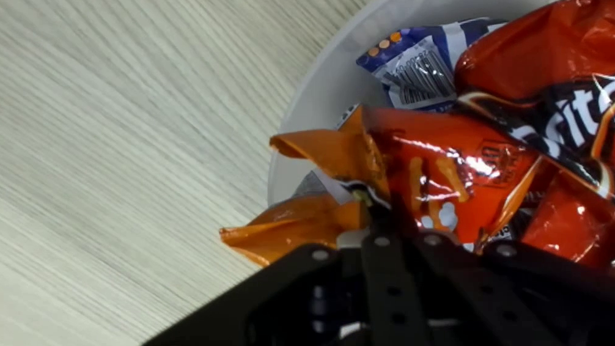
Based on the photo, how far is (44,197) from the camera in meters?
0.288

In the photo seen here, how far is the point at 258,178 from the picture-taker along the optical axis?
28.4 centimetres

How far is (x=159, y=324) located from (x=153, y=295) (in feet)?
0.091

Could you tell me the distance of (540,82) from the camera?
0.540 feet

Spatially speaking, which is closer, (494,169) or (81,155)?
(494,169)

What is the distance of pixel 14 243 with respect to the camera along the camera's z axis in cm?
30.3

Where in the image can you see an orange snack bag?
(298, 228)

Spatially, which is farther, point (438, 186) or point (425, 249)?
point (438, 186)

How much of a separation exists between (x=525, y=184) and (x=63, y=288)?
30.8 cm

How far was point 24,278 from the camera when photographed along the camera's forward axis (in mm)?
315

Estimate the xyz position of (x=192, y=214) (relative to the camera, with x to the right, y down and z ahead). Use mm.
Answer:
(-76, 27, 293)

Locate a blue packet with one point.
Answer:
[423, 75]

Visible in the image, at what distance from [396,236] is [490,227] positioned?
48mm

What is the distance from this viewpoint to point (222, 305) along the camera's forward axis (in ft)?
0.332

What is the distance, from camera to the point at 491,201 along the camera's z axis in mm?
160

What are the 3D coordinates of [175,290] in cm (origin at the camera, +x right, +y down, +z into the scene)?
(-9.5, 8.5, 32.0)

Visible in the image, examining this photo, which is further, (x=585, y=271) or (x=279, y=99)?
(x=279, y=99)

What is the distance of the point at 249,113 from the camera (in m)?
0.266

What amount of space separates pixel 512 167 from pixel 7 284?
13.31 inches
